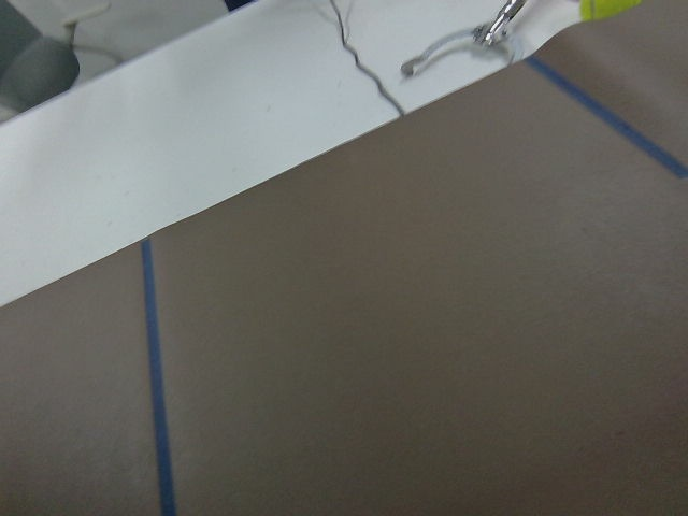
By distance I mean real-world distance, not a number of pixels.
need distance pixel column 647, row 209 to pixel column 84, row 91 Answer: 97.1 centimetres
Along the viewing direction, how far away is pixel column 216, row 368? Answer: 35.9 centimetres
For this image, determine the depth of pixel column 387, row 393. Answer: 31.2 centimetres
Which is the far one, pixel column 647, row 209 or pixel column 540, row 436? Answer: pixel column 647, row 209
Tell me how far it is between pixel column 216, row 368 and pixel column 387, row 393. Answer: 12.8 centimetres
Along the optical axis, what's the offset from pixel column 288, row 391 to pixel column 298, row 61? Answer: 45.0 centimetres
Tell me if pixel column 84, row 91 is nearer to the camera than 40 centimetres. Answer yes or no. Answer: no
